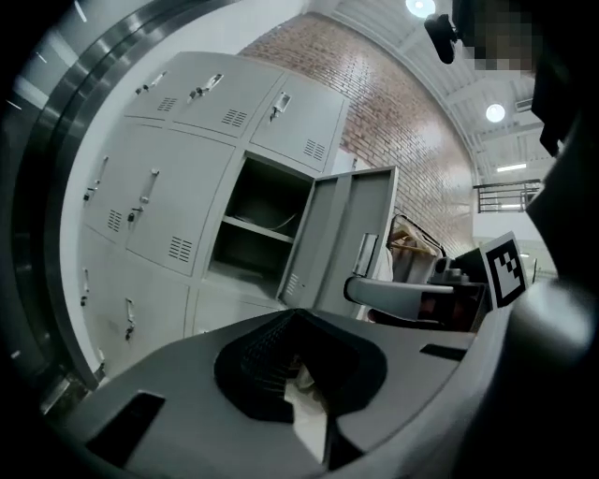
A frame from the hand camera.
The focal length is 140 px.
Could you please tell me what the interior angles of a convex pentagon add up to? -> The interior angles of a convex pentagon add up to 540 degrees.
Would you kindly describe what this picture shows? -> A wide-angle view shows a bank of pale grey lockers with one door open, a wall behind them, ceiling lights above and part of a person at the upper right.
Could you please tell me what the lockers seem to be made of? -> The lockers seem to be made of painted metal.
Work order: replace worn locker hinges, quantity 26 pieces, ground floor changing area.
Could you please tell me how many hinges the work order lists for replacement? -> 26 pieces
what is distance of the surface at (182, 332) to the camera -> The surface at (182, 332) sits about 34 cm away.
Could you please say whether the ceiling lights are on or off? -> They are on.
How far would I have to move to get from the surface at (182, 332) to the open door at (351, 239) in a straight line? -> I get 60 cm.
